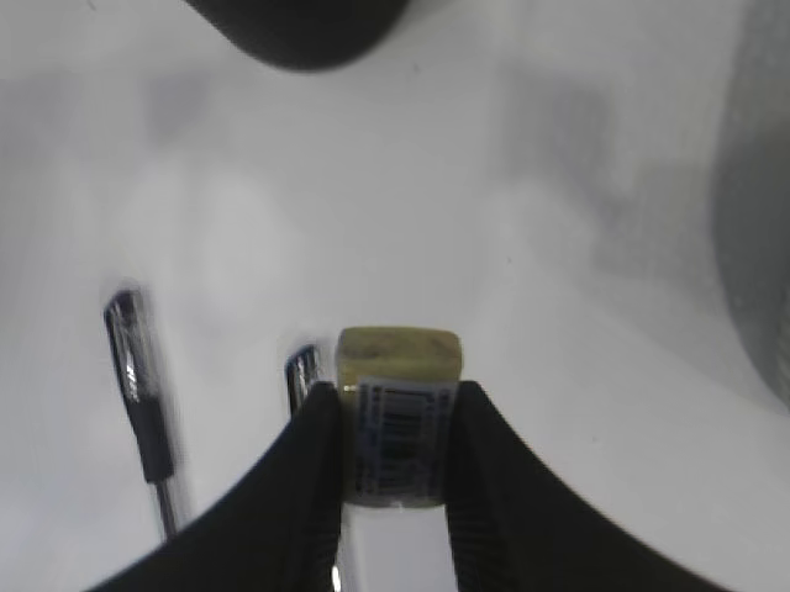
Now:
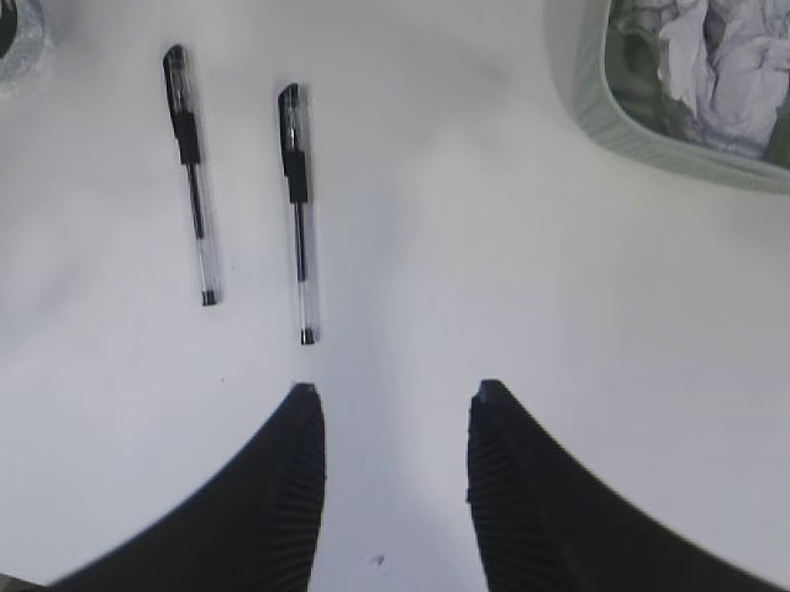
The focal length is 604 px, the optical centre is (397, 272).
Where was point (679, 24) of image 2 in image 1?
out of view
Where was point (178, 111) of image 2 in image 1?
[134, 399]
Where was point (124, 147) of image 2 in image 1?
[60, 444]
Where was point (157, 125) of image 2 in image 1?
[105, 409]
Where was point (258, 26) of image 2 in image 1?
[249, 250]
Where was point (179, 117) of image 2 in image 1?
[137, 409]
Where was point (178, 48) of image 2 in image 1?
[124, 297]
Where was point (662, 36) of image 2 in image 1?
out of view
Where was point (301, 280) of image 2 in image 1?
out of view
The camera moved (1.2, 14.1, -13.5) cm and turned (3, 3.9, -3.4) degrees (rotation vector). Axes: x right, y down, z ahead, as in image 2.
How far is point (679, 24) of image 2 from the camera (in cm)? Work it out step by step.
In image 1: out of view, so can't triangulate
Estimated depth ≈ 28.0 cm
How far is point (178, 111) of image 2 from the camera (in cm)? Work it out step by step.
In image 1: (134, 399)
Lens distortion: small
With the camera's turn undone = (134, 399) rotated by (-3, -3.9, 3.4) degrees = (71, 419)
Shift in y = 419 - 111 = 308 px
Pixels from centre = 419 - 272 = 147 px
Depth = (focal length · move down - pixels from centre · move ahead) / shift = (604 · 14.1 - 147 · (-13.5)) / 308 = (8516.4 - (-1984.5)) / 308 = 10500.9 / 308 = 34.1 cm
